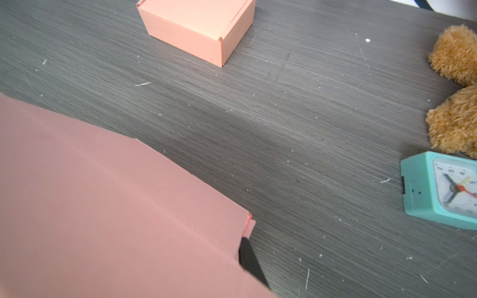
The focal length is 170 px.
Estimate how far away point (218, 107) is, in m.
0.23
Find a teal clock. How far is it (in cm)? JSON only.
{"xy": [424, 197], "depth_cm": 16.4}
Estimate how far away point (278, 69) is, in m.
0.25
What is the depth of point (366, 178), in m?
0.19
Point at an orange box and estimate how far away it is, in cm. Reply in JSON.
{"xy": [204, 27], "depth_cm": 23.0}
